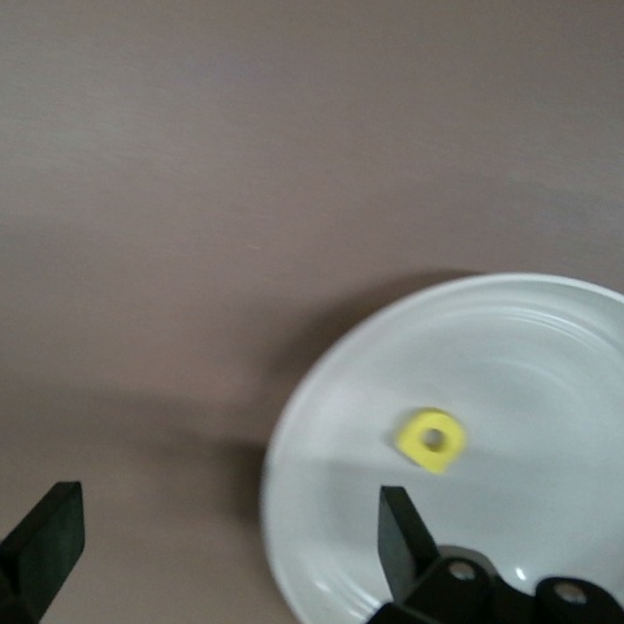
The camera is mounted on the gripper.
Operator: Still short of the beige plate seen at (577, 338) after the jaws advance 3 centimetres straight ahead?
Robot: Yep.
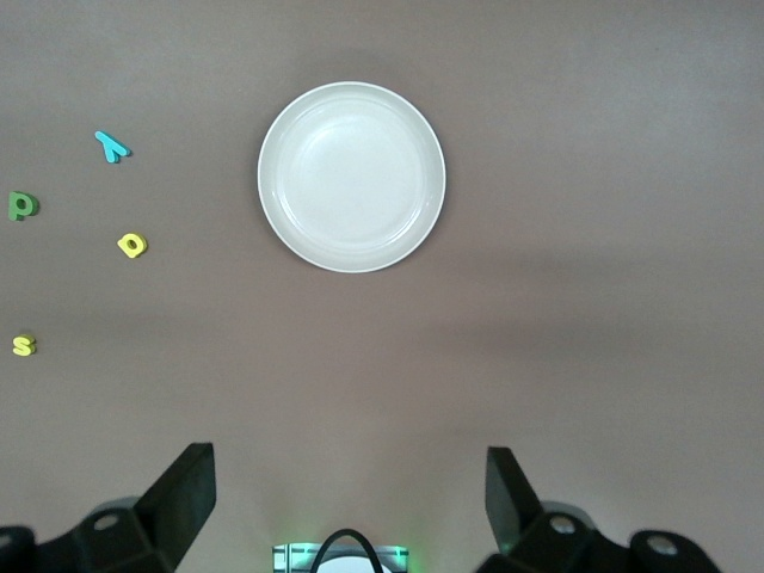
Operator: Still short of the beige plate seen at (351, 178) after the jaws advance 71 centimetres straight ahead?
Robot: Nope.
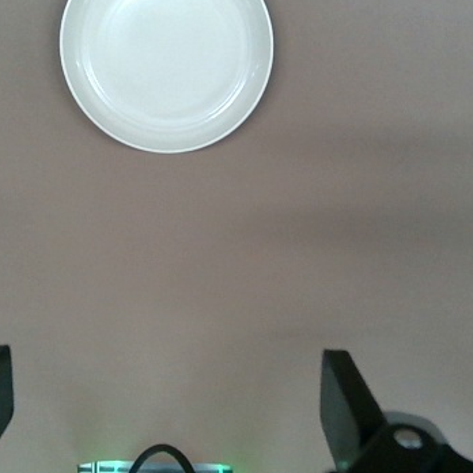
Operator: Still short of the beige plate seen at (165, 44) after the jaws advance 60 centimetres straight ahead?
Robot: Nope.
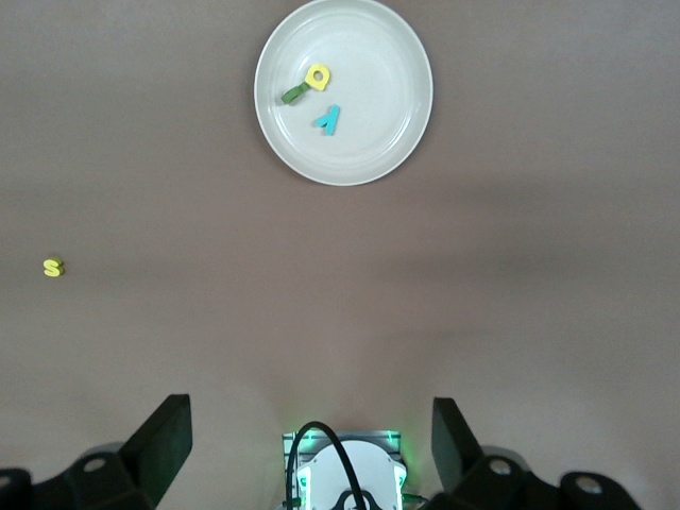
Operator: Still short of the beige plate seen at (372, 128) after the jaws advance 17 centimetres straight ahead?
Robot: Yep.
